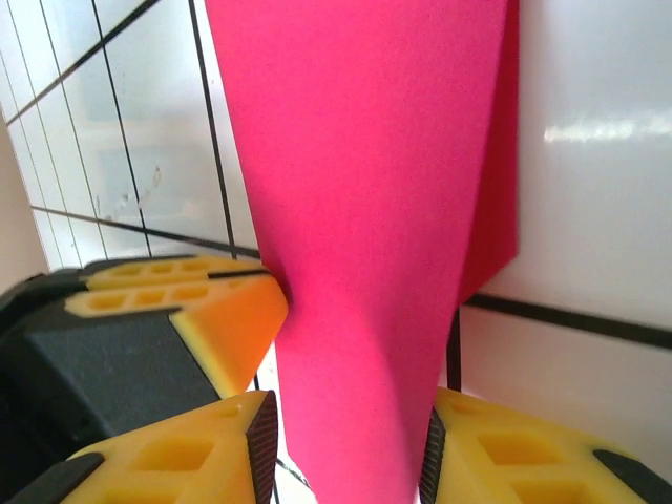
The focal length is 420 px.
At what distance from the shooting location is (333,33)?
3.94 inches

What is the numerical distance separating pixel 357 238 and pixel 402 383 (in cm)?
4.1

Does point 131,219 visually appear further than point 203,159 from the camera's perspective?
Yes

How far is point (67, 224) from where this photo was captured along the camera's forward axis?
39.4 cm

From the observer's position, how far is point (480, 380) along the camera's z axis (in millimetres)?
98

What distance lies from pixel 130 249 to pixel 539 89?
0.852 ft

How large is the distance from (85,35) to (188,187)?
127 mm

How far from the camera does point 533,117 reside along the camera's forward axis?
0.246 feet

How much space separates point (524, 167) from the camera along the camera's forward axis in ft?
0.26

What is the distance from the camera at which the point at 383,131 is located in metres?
0.10

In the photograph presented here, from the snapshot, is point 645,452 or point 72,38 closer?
point 645,452

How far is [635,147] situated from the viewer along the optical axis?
0.07 meters

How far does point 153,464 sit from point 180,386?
0.05 meters

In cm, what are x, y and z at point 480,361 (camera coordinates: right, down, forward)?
(3.4, 2.5, 9.7)

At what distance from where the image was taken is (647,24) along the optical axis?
0.199ft

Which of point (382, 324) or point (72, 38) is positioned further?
point (72, 38)

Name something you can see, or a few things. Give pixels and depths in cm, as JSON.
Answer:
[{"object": "sheet", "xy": [369, 209], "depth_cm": 10.6}]

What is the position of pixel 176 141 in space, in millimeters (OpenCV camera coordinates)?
(-69, -50, 180)
